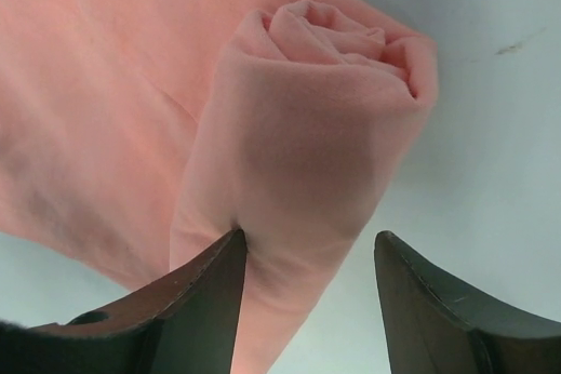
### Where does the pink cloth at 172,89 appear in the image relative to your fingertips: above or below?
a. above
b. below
a

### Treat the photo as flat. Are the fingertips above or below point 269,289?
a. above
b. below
a

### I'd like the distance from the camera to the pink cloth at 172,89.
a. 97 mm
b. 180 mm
b

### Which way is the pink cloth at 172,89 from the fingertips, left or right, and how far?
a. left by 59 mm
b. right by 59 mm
a

